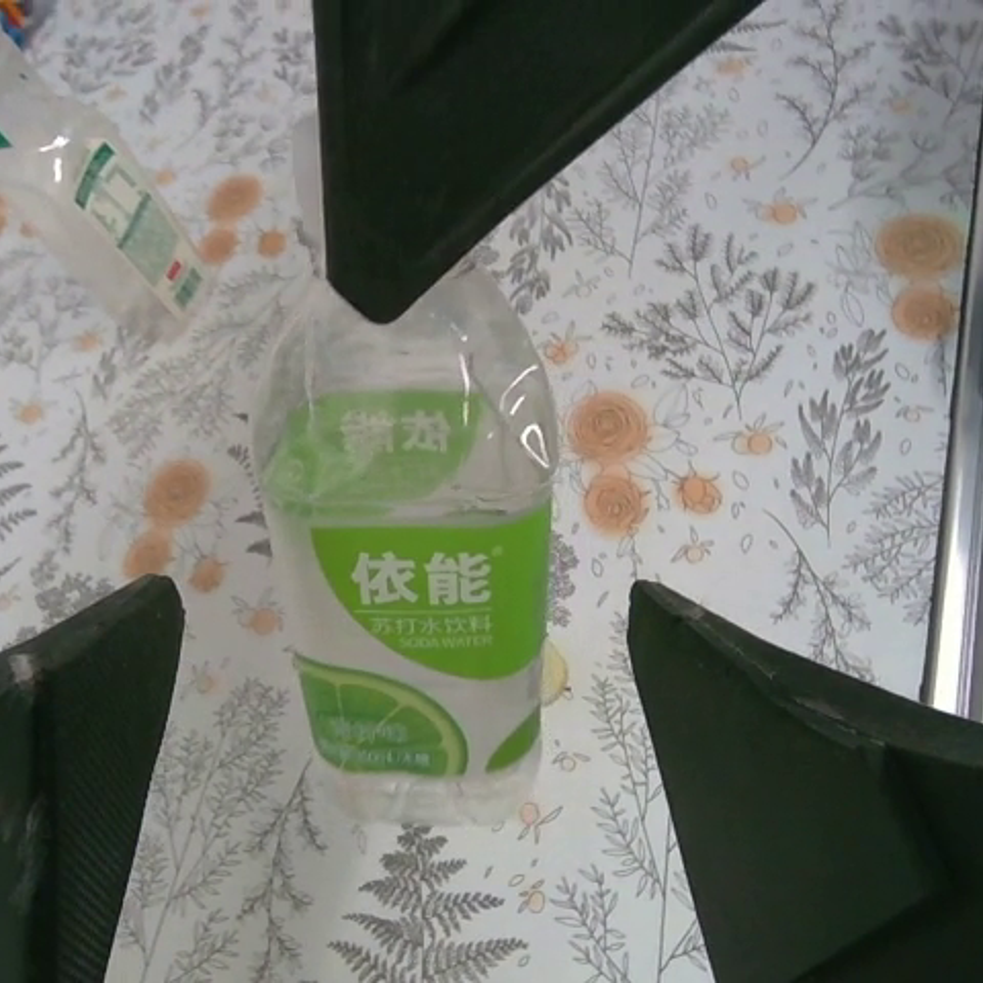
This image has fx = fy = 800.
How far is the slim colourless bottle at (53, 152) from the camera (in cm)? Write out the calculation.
Physical size ≈ 6.3 cm
Opposite edges: (7, 193), (100, 112)
Apparent size = √((100 − 7)² + (193 − 112)²) = 123 px
Depth = focal length × physical size ÷ apparent size = 800 × 6.3 ÷ 123 = 41.0 cm
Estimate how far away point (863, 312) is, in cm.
39.2
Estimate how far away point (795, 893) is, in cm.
8.3
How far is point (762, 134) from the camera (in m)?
0.451
